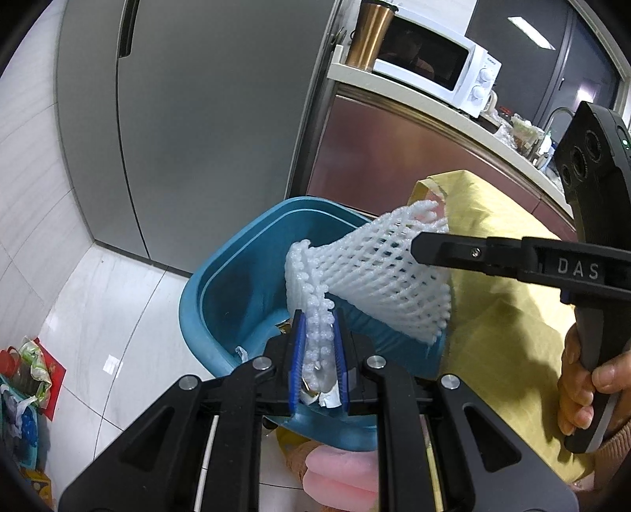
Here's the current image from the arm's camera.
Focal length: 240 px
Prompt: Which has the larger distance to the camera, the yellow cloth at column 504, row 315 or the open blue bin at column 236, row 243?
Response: The open blue bin is the more distant one.

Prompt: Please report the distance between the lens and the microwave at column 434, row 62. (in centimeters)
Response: The depth is 48.6 cm.

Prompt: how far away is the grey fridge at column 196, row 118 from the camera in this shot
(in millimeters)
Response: Roughly 414 mm.

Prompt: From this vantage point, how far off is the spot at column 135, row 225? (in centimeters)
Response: About 64.6 cm.

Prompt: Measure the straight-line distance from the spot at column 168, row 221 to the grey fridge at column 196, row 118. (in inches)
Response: Best guess: 13.5 in.

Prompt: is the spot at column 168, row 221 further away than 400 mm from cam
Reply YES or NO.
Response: YES

